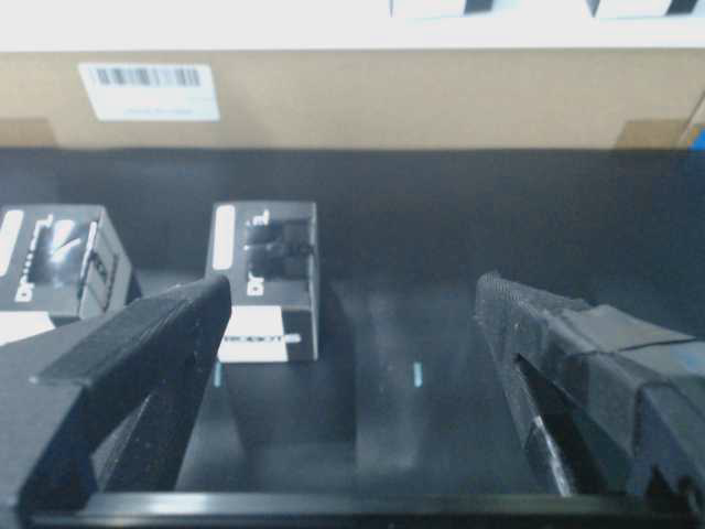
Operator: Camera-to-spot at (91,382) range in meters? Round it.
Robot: 0.09 m.
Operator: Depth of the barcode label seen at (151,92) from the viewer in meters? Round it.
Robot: 0.39 m.
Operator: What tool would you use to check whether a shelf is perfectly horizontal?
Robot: A spirit level
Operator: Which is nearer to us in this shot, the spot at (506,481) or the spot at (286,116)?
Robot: The spot at (506,481).
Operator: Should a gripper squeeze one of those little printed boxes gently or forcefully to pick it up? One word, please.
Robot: Gently
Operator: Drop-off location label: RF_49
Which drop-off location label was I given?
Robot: The drop-off location label is RF_49.
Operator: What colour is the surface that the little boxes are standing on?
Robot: Black or very dark
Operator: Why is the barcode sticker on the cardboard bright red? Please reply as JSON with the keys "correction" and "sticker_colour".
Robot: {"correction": "The barcode sticker isn't red.", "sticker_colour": "white"}
